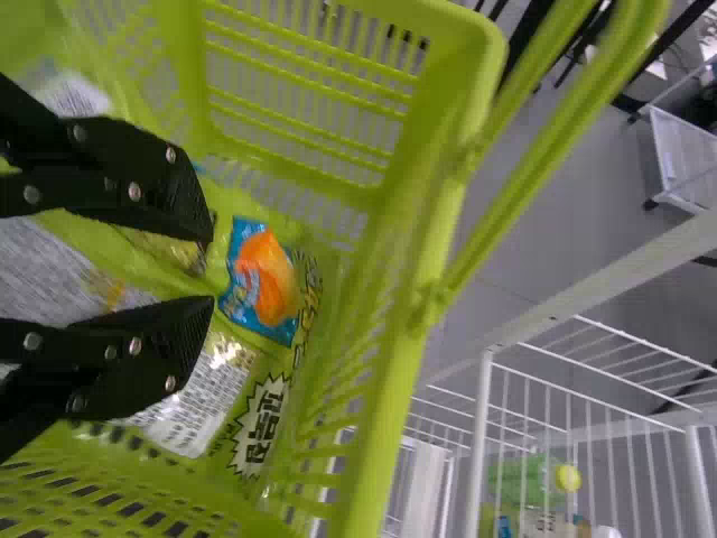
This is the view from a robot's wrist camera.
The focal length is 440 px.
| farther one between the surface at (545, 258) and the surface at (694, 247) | surface at (545, 258) |
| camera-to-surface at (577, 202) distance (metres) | 1.76 |
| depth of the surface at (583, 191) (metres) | 1.81 |
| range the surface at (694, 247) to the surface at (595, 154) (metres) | 1.96 |
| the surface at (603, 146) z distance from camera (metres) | 2.01 |
